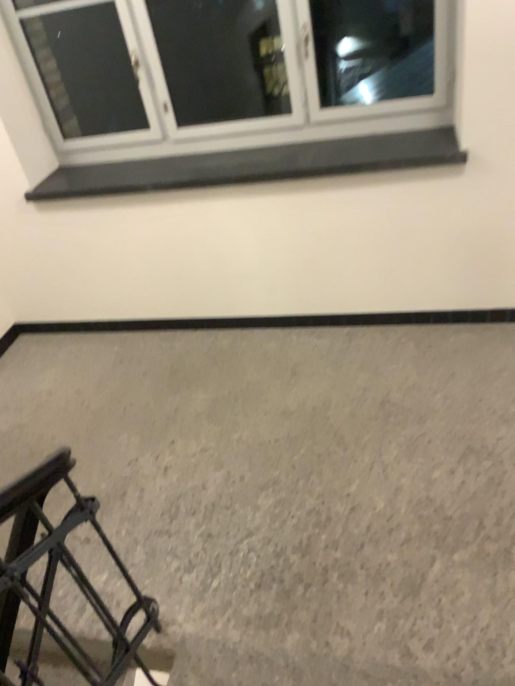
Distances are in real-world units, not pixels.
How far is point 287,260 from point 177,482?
4.42 feet

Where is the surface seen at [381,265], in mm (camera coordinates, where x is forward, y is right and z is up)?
(3078, 679, 383)

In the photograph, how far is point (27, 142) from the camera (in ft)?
10.4

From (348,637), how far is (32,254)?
9.20 ft

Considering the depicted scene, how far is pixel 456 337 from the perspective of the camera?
3.11m

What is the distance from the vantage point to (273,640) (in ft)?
6.50

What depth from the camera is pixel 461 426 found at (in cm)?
261

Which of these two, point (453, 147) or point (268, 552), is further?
point (453, 147)

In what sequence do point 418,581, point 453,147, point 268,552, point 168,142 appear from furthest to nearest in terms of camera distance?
point 168,142 > point 453,147 > point 268,552 > point 418,581

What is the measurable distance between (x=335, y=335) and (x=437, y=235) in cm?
82

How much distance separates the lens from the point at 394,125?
9.66 feet

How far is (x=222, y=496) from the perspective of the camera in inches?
100

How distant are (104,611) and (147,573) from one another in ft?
2.64

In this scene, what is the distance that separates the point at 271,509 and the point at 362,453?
500 millimetres

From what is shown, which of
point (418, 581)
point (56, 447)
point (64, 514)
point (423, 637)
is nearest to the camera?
point (64, 514)

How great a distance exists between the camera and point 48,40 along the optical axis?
3369 millimetres

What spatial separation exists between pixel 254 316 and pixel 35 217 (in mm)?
1437

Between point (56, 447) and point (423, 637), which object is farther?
point (56, 447)

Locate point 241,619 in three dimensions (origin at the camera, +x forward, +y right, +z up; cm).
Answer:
(207, -5, -104)

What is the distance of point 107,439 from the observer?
2971 millimetres

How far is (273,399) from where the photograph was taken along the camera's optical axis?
3.01m

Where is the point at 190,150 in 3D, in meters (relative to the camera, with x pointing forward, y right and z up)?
(3.20, -0.37, 1.05)

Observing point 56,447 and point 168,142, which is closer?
point 56,447
